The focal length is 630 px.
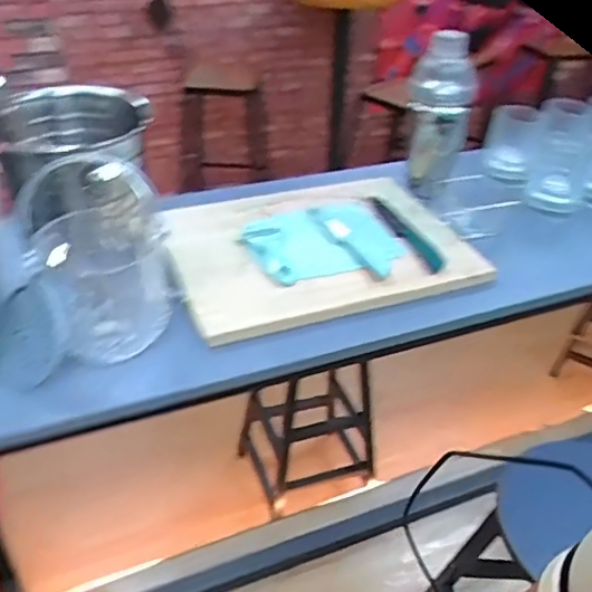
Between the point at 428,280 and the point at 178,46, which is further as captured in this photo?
the point at 178,46

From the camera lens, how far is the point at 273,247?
77.8 centimetres

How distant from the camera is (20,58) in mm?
2257

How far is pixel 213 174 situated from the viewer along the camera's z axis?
291.4cm

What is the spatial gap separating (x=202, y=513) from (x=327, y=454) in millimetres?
397

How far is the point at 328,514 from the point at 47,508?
2.334 feet

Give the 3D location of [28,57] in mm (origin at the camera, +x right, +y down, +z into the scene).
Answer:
(-953, -849, 2254)

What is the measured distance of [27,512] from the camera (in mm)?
1578

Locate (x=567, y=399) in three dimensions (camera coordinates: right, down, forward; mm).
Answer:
(999, 380, 2324)

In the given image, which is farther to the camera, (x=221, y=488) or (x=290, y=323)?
(x=221, y=488)

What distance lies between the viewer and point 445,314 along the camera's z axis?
0.722 metres

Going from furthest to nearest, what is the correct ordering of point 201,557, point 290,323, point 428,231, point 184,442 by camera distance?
point 184,442 → point 201,557 → point 428,231 → point 290,323

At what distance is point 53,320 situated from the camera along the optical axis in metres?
0.597

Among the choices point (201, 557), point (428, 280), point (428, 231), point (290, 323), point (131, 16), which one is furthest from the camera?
point (131, 16)

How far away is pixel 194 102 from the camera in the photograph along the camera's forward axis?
2.713m

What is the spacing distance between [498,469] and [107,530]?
100.8 cm

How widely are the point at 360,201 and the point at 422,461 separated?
54.65 inches

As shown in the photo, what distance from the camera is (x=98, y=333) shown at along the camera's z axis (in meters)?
0.626

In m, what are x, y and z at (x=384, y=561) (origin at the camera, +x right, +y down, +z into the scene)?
(0.202, 0.603, 1.439)

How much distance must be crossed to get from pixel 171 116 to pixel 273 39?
52.9 centimetres

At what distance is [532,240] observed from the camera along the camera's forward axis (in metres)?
0.893

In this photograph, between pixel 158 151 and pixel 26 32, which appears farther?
pixel 158 151

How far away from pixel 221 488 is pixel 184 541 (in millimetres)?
166
